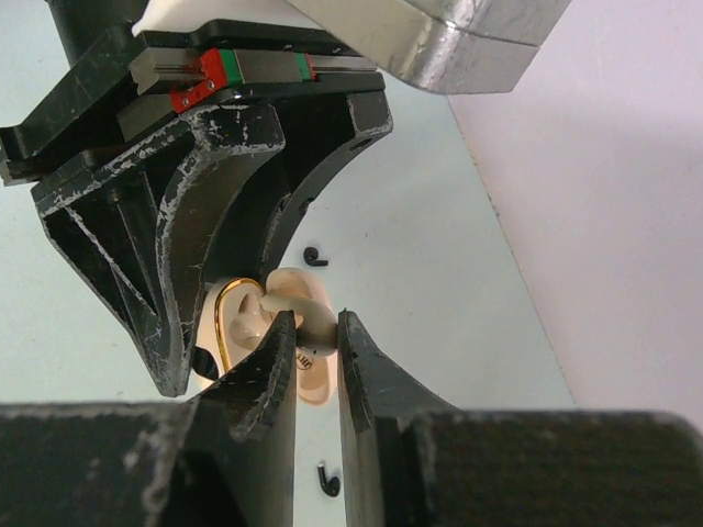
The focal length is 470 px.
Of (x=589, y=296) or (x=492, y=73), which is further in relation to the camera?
(x=589, y=296)

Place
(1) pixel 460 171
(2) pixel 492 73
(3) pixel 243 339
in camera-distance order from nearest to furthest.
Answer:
(2) pixel 492 73
(3) pixel 243 339
(1) pixel 460 171

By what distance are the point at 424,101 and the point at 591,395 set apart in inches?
19.45

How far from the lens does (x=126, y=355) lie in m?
0.349

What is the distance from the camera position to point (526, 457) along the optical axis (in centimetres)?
3.3

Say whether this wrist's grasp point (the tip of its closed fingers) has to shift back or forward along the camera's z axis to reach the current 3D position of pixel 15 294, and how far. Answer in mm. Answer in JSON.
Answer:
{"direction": "forward", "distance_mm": 161}

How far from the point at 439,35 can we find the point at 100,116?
0.306 feet

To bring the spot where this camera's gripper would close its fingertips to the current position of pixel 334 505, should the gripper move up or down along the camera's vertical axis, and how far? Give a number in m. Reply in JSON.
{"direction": "down", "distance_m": 0.208}

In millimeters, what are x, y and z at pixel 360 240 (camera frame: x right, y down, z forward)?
(9, -25, 521)

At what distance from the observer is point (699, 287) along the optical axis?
0.576m

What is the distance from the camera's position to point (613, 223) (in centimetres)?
61.0

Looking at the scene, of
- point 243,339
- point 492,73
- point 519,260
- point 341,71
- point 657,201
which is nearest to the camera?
point 492,73

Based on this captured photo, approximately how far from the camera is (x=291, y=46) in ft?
0.370

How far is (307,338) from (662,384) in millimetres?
673

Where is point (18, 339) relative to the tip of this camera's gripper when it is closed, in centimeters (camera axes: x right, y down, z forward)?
(-21.8, 3.5, 15.7)

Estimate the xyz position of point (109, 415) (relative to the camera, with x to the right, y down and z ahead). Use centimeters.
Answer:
(-1.8, 1.1, 3.4)

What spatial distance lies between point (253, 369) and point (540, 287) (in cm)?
68.1

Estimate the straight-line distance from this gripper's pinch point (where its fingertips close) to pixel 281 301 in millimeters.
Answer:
14

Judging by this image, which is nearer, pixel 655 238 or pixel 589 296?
pixel 655 238

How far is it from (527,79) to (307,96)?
58.0 centimetres

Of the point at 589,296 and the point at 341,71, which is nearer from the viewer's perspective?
the point at 341,71

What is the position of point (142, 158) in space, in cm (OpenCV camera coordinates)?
(-4.8, -2.4, 10.5)

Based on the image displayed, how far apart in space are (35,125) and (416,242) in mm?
482

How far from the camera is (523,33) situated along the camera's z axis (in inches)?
3.06

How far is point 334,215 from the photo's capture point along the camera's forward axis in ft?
1.655

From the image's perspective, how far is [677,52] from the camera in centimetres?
50.7

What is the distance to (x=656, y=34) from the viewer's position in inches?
20.19
